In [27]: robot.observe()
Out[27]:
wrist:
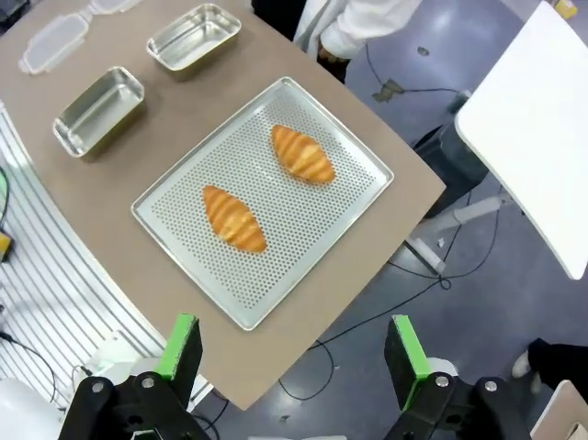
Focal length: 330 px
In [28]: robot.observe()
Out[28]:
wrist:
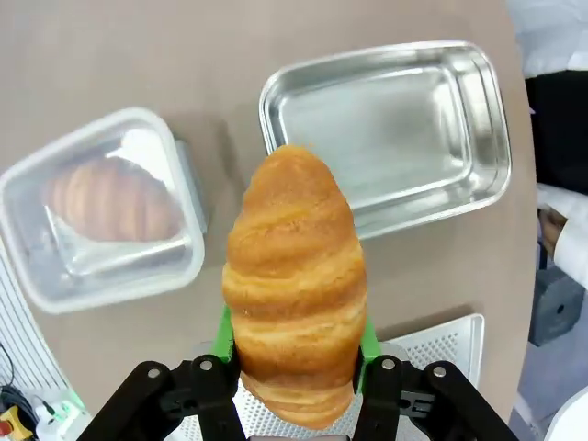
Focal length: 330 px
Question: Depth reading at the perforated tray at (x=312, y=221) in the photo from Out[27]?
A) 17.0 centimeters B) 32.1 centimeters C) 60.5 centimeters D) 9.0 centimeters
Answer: C) 60.5 centimeters

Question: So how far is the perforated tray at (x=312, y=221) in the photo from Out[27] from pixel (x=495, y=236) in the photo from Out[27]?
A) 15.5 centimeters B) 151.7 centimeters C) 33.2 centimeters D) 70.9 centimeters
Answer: B) 151.7 centimeters

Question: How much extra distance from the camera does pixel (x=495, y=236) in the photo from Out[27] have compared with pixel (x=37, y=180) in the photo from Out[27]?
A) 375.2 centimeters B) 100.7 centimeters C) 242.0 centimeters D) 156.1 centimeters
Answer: B) 100.7 centimeters

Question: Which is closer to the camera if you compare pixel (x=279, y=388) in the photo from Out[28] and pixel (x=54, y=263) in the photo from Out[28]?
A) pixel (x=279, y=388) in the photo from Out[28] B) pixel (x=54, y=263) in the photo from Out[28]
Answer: A) pixel (x=279, y=388) in the photo from Out[28]

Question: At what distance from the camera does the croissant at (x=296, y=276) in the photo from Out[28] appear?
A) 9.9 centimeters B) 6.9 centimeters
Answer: A) 9.9 centimeters

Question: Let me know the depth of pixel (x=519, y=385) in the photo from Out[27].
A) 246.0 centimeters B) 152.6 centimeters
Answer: B) 152.6 centimeters

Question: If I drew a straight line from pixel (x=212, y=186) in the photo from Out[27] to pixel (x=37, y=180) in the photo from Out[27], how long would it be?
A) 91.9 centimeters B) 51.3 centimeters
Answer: B) 51.3 centimeters

